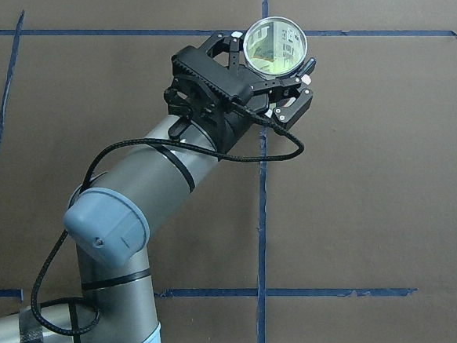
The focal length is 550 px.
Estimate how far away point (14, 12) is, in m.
0.901
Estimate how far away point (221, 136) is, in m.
0.581
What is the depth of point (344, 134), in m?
0.837
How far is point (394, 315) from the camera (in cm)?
74.7
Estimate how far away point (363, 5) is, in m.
0.917
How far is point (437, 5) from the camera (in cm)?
92.2
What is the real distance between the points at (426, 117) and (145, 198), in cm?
49.3
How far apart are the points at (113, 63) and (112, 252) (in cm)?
44.2
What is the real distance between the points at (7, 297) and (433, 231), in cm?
60.1
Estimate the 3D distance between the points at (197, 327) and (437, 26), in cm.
58.8
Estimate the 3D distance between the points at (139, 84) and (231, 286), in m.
0.339
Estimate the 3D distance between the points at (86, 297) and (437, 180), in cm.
50.7
